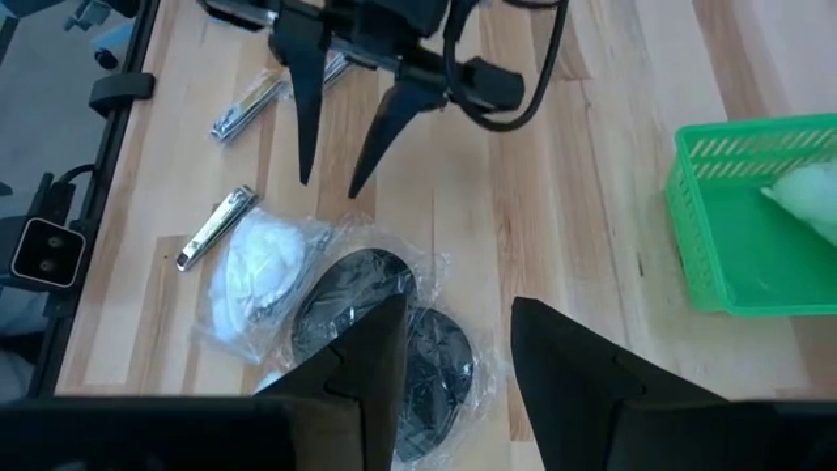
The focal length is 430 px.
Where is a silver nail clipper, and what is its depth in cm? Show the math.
Pixel: (216, 226)
Opposite edges: (177, 263), (251, 189)
Apparent span = sqrt((251 - 177)^2 + (263 - 189)^2) = 105 px
True span ≈ 7.8 cm
Depth = focal length * true span / apparent span = 430 * 7.8 / 105 = 31.9 cm
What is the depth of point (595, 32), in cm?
35.4
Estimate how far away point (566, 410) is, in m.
0.074
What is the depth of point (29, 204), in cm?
31.2
